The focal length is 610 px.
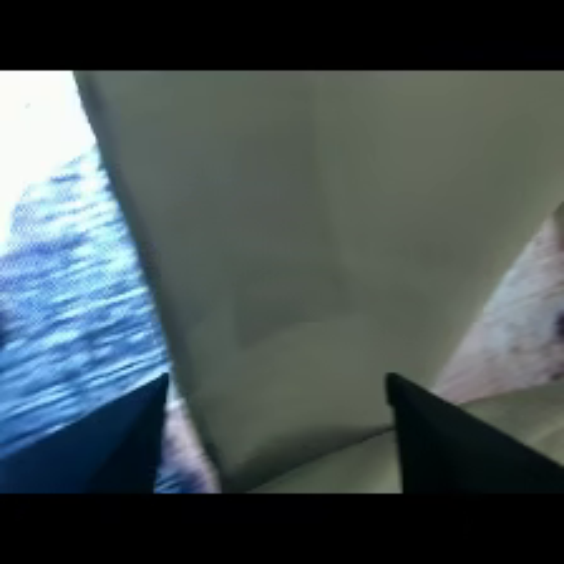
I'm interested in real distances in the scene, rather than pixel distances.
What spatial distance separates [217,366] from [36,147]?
7.4cm

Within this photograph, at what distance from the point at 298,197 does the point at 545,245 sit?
10.1cm

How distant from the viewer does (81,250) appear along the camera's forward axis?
0.147m

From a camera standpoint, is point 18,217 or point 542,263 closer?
point 18,217

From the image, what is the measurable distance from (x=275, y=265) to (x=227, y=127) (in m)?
0.040

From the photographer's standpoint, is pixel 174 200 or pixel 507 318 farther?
pixel 507 318

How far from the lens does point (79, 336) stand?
0.152 metres

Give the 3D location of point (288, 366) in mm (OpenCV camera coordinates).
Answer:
(7, 22, 180)

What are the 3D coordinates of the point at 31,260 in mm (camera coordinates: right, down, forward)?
(-55, -8, 143)

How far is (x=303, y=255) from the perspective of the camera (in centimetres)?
17.4

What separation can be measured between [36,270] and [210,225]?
4.5cm

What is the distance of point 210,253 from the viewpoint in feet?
0.529

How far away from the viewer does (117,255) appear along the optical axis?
0.495 feet

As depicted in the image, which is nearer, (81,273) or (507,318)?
(81,273)

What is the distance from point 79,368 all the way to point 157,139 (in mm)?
61

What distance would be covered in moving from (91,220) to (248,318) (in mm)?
51

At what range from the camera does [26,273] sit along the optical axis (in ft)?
0.469

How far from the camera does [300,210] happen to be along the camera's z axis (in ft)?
0.558

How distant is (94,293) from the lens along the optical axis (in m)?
0.151

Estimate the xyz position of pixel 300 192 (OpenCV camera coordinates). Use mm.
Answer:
(10, -28, 169)

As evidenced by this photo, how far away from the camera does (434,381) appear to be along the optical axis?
0.678ft
